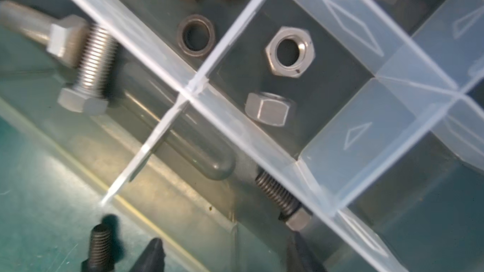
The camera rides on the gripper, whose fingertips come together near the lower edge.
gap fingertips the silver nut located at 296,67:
4 inches
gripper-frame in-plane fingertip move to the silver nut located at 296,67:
right 2 inches / up 2 inches
